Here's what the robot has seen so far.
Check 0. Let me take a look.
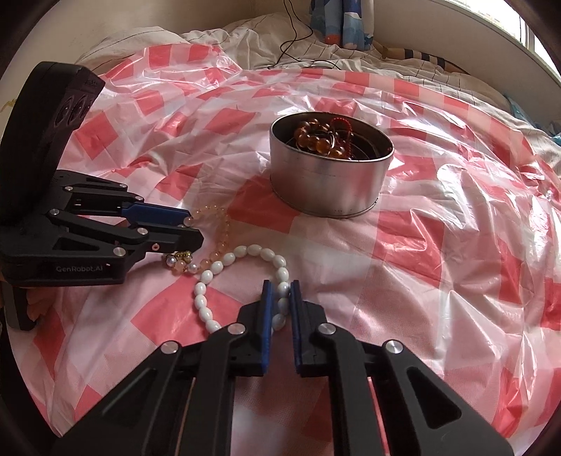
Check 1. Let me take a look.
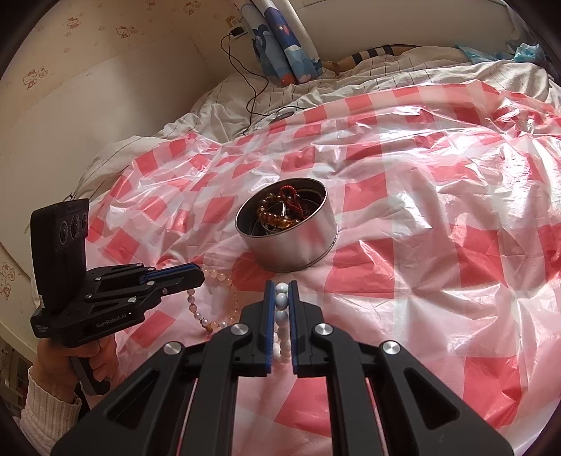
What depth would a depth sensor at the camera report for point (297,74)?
~68.0 centimetres
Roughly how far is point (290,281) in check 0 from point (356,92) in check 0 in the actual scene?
~35.6 centimetres
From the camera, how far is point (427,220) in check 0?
~13.9 centimetres
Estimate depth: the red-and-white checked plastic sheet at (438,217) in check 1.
~14.7 centimetres
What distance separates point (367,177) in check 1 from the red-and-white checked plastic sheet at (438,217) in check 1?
~12.1 centimetres
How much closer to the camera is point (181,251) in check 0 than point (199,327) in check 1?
6.7 centimetres
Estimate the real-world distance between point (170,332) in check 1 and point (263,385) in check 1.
~13.5 centimetres
